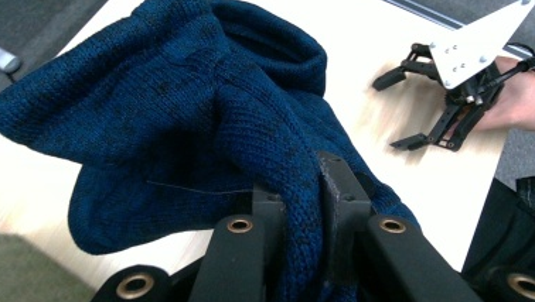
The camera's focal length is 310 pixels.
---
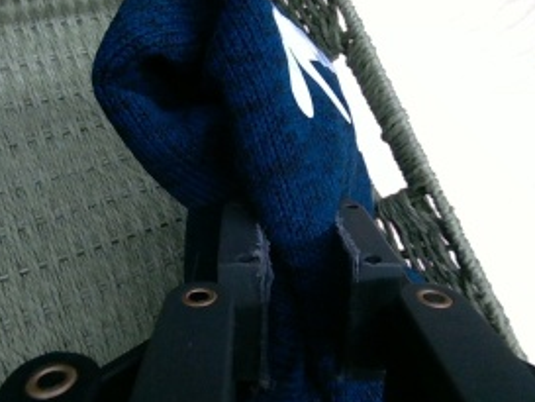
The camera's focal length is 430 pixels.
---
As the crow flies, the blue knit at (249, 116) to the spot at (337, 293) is 0.04 meters.
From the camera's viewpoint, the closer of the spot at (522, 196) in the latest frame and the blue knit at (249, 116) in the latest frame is the blue knit at (249, 116) in the latest frame.
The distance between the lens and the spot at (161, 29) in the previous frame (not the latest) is 0.10 meters.
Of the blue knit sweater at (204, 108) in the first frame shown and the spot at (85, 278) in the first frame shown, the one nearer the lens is the blue knit sweater at (204, 108) in the first frame shown.
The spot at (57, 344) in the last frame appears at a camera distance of 0.23 meters.
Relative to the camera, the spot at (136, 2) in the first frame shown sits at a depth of 0.48 meters.
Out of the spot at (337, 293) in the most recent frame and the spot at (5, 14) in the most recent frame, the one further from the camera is the spot at (5, 14) in the most recent frame.
